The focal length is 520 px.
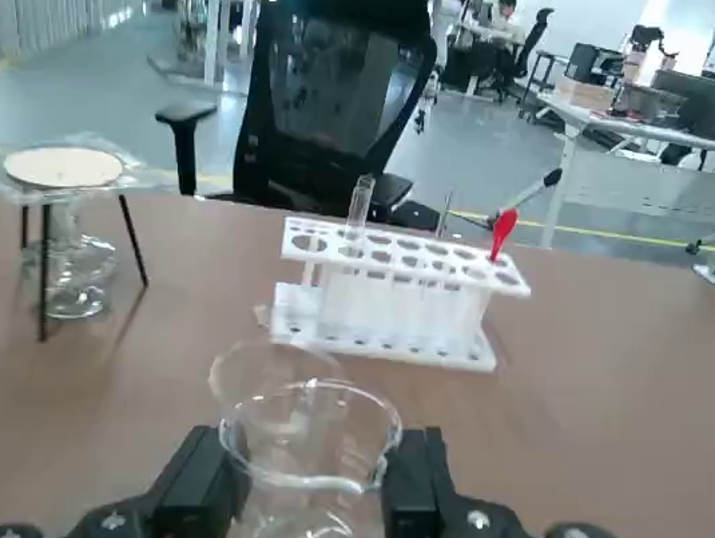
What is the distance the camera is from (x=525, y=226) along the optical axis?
9.809 feet

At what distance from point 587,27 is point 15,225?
19.927 ft

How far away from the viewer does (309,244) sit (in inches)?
17.60

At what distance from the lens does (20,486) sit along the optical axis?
30.5 cm

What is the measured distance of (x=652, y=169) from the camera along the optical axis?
2460 mm

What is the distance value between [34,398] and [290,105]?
120.4 cm

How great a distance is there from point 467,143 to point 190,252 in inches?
165.00

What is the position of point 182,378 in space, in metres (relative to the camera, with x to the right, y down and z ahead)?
(-0.142, 0.088, 0.412)

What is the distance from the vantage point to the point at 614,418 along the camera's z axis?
0.484 meters

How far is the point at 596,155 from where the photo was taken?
2.390 meters

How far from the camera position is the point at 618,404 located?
1.654 ft

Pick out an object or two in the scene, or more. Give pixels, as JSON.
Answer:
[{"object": "clear tube", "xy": [360, 202]}, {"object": "round glass flask", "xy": [74, 271]}, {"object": "beaker", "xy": [318, 507]}, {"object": "graduated cylinder", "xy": [261, 378]}, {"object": "wire stand", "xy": [46, 245]}]

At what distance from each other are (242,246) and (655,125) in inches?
95.32

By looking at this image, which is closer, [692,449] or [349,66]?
[692,449]

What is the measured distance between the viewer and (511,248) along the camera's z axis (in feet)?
2.573

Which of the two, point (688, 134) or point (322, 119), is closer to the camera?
point (322, 119)

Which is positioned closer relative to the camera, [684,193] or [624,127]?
[624,127]

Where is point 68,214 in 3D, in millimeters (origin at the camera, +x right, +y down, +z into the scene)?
(-236, -44, 417)
